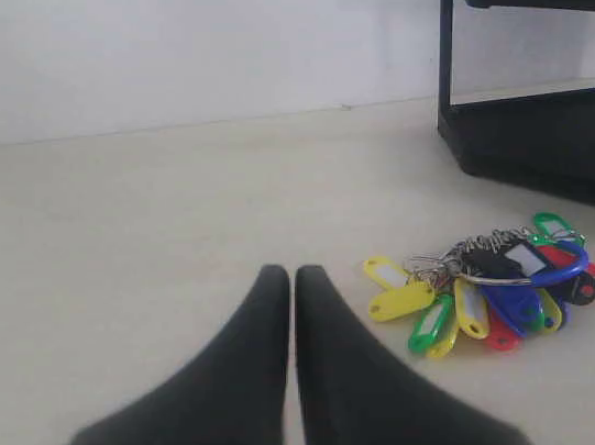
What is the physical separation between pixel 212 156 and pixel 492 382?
403mm

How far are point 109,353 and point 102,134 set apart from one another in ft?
1.33

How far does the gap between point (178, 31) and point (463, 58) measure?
0.34m

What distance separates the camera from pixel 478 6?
1.339 feet

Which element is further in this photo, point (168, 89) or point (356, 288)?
point (168, 89)

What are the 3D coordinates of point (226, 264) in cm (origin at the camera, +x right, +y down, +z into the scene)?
(-6.0, 3.5, 46.0)

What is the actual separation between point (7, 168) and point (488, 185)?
56.4cm

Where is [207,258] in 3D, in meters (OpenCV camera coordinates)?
(-0.078, 0.031, 0.469)

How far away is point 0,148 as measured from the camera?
0.73 metres

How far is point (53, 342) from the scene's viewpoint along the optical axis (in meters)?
0.41

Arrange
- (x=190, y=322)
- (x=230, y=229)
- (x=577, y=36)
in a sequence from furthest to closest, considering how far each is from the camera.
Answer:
(x=577, y=36)
(x=230, y=229)
(x=190, y=322)

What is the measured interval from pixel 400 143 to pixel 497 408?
1.103ft

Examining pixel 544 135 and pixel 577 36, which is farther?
pixel 577 36

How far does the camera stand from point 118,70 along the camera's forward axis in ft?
2.18

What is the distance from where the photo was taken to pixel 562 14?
0.61 metres

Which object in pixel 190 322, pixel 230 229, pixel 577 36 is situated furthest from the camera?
pixel 577 36

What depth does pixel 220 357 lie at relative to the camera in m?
0.08

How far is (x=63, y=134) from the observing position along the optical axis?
2.371ft

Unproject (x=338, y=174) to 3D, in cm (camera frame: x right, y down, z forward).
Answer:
(4.2, -5.0, 55.8)

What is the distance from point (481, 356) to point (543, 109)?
351 millimetres

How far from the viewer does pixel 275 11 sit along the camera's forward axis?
61.8cm

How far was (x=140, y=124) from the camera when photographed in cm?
71.2
